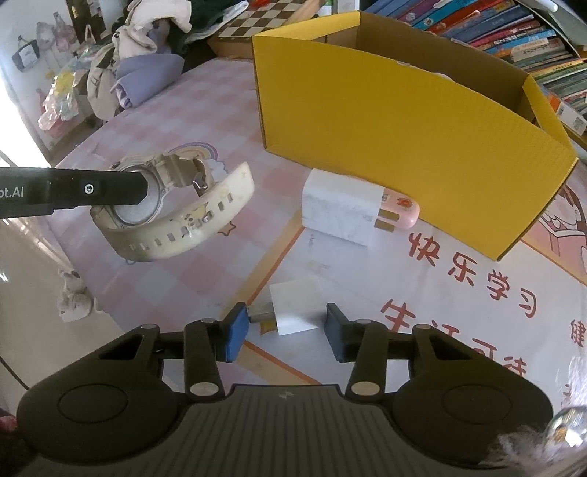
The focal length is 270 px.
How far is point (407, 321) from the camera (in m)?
0.162
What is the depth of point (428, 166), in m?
0.164
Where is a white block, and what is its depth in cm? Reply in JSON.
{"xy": [339, 206], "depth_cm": 16.9}
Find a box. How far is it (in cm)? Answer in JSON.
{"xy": [343, 105], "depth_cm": 16.8}
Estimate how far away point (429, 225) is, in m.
0.202
